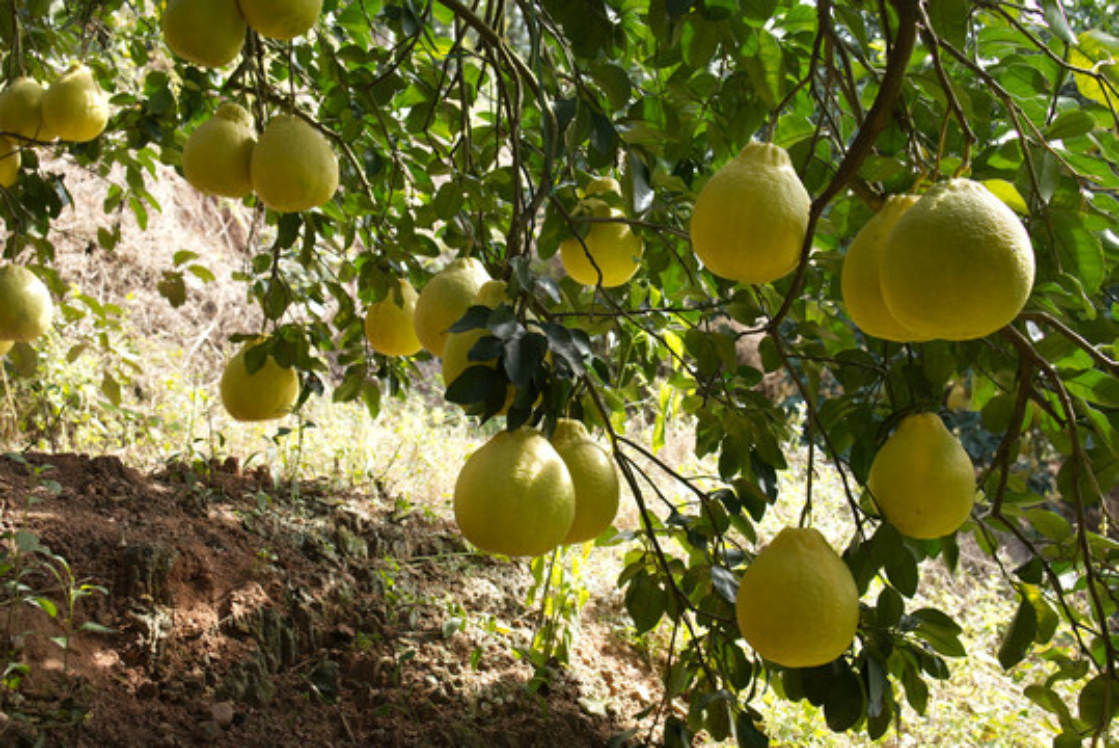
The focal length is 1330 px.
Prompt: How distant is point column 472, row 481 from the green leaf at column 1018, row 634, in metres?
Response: 0.83m

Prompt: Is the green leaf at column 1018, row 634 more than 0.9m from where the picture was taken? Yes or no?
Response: Yes

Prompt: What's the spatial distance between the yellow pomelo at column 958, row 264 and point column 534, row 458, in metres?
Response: 0.49m

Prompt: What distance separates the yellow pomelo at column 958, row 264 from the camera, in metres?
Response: 1.22m

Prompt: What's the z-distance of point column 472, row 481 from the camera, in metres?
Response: 1.44m

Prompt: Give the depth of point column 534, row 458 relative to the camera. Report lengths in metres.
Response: 1.44m

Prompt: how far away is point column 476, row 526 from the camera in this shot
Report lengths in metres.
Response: 1.43m

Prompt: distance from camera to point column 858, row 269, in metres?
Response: 1.36m

